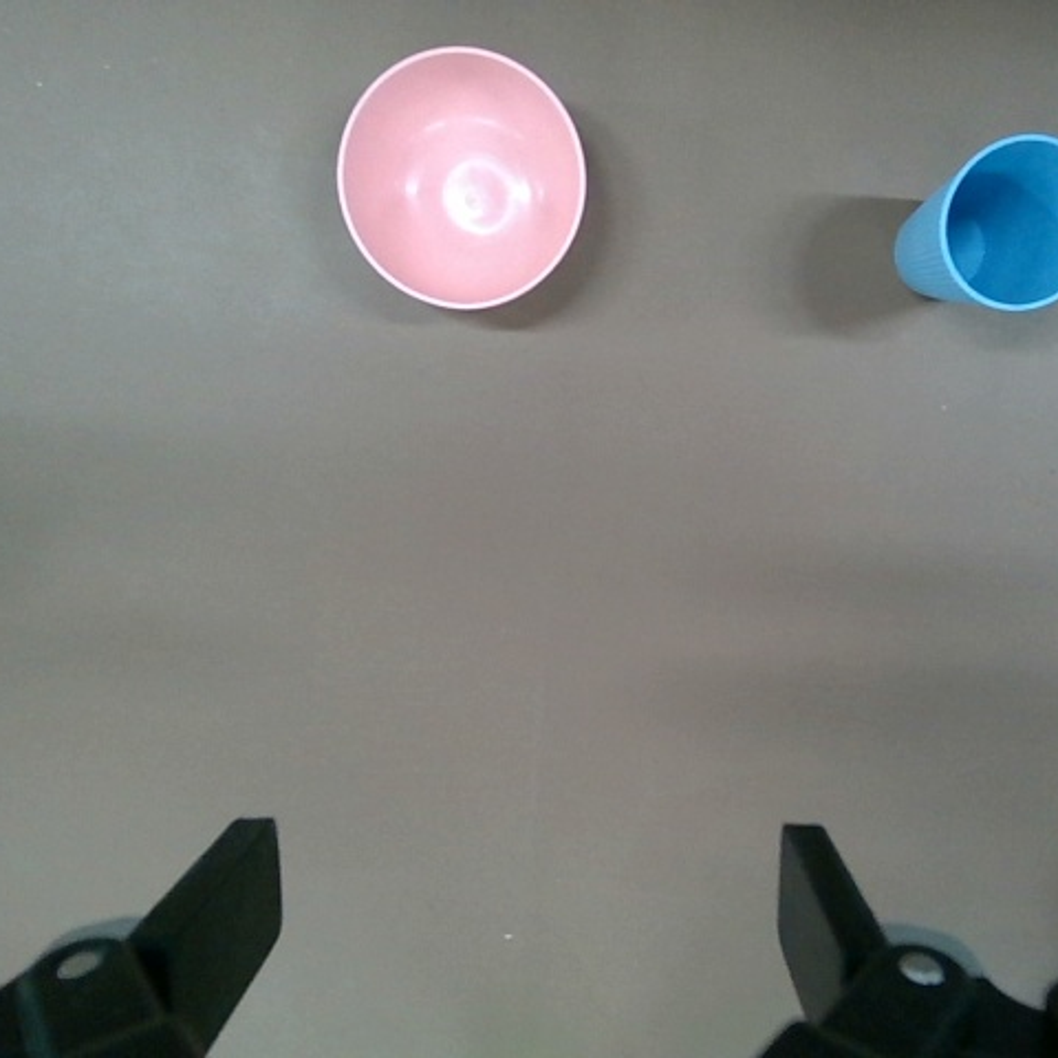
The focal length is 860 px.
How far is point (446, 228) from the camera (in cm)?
50.5
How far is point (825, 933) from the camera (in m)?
0.118
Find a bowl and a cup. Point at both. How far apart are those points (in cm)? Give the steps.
Bowl: at (463, 181), depth ≈ 50.1 cm
Cup: at (1008, 236), depth ≈ 49.1 cm
Gap across the image ≈ 31.9 cm
Depth gap = 50.1 - 49.1 = 1.0 cm
Total distance = sqrt(gap across the image^2 + depth gap^2) = sqrt(31.9^2 + 1.0^2) = 31.9 cm
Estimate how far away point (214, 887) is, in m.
0.125
